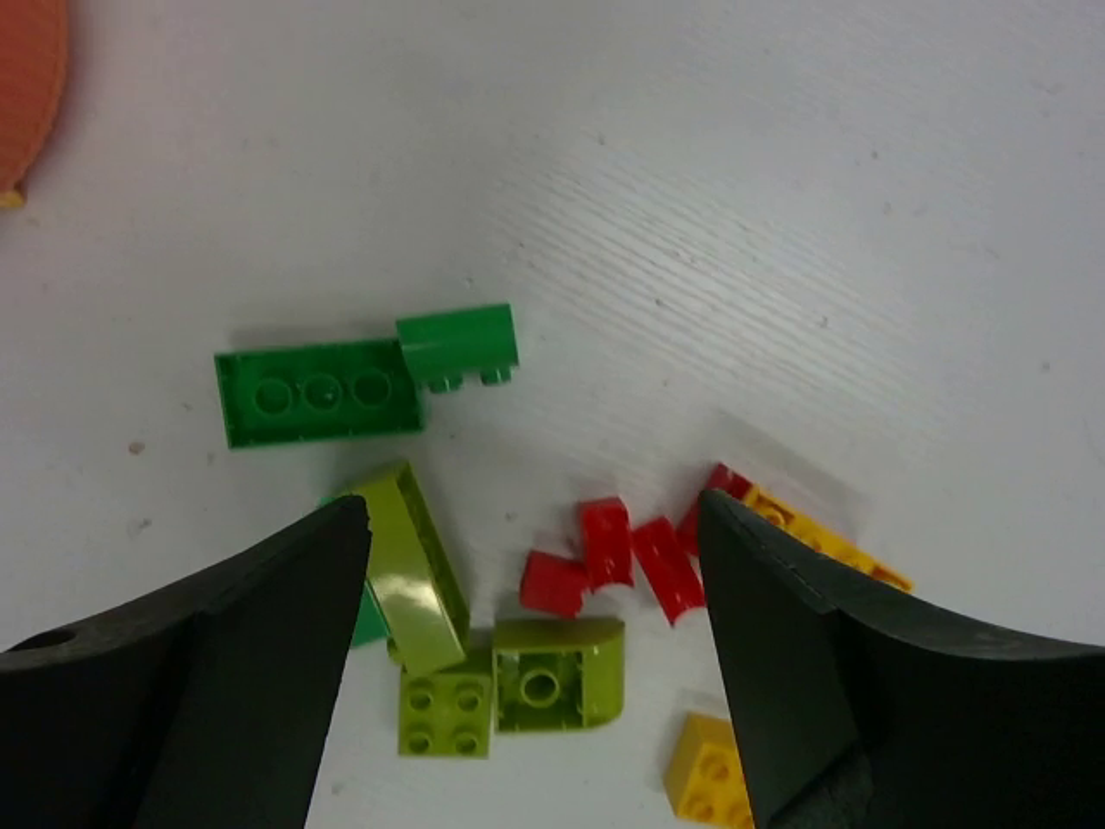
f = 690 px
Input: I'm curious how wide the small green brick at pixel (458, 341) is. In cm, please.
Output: 2.0cm.
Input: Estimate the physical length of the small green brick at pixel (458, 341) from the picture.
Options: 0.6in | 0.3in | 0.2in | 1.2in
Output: 1.2in
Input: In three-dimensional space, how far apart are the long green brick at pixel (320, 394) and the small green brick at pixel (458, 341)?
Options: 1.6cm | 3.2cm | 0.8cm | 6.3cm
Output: 6.3cm
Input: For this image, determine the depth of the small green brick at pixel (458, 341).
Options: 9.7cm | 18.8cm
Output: 18.8cm
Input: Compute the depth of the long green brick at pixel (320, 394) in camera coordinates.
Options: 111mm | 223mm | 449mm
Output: 223mm
